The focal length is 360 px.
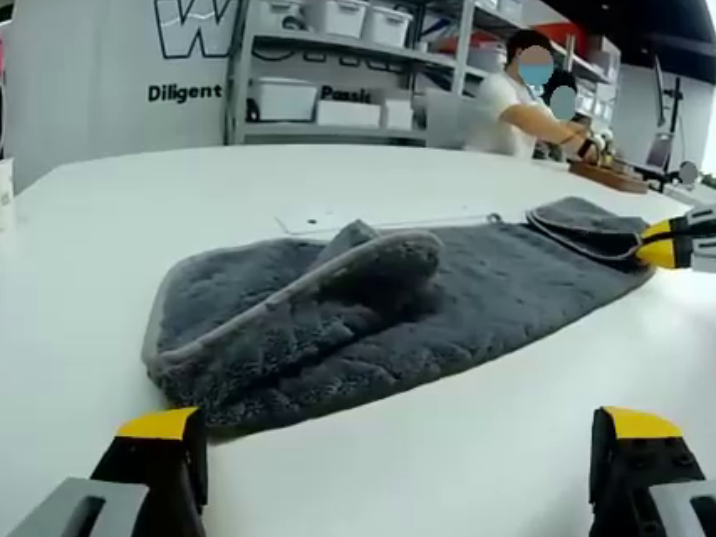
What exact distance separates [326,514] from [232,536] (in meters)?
0.037

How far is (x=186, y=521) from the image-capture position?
0.199 ft

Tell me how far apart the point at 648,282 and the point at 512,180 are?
501 millimetres

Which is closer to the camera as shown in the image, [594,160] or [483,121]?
[594,160]

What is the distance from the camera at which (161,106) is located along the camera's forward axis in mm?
1979

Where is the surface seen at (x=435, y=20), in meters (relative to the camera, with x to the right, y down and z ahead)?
(0.637, -2.216, 2.567)

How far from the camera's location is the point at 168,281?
227 mm

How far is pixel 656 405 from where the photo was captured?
0.149 metres

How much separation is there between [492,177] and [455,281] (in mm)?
595

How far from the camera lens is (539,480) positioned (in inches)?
4.70

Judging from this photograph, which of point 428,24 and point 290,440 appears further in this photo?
point 428,24

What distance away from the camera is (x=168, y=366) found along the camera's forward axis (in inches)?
5.12

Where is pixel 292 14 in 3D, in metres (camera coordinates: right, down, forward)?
(-0.434, -1.504, 1.706)

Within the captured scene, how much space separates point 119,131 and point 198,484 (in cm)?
258.1

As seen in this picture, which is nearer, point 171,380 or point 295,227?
point 171,380

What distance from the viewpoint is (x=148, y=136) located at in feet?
6.626

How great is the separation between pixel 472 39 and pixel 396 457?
11.888 feet

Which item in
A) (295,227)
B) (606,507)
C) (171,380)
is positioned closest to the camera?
(606,507)

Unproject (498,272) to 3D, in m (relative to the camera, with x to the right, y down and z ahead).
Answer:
(0.118, 0.004, 0.283)

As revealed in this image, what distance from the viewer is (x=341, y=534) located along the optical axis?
0.101 meters

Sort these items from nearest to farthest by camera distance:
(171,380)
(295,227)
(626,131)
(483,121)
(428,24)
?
(171,380), (295,227), (483,121), (428,24), (626,131)

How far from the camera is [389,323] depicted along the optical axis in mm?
198

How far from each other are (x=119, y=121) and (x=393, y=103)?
1.974 m
